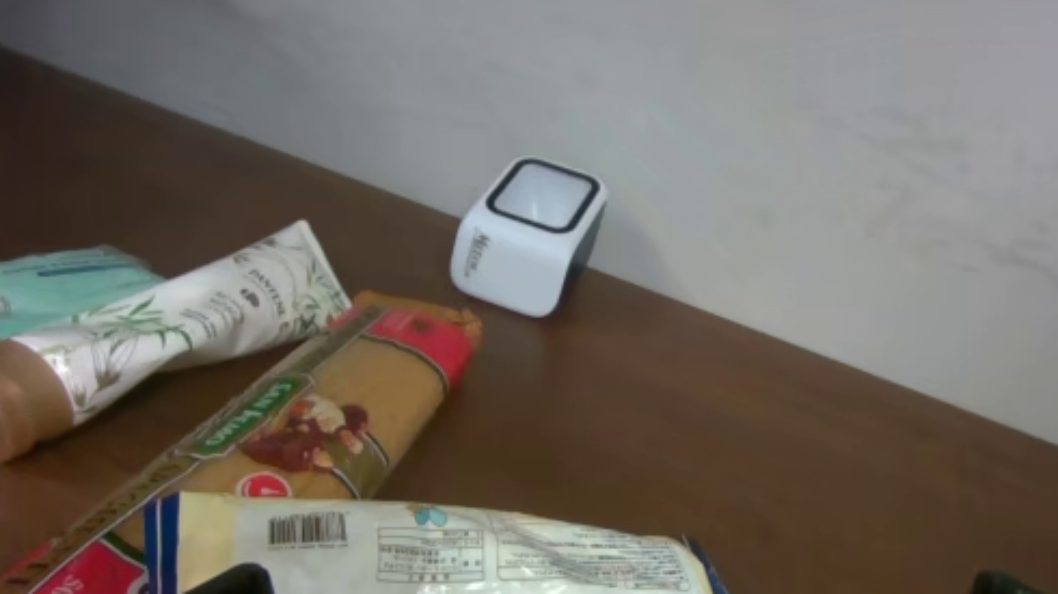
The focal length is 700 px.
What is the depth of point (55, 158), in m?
0.583
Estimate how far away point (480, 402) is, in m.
0.436
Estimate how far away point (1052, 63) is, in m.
0.487
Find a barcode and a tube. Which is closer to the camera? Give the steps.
Barcode: pixel (318, 525), depth ≈ 25.1 cm
Tube: pixel (22, 389), depth ≈ 29.3 cm
Comparison: 25.1 < 29.3
Answer: barcode
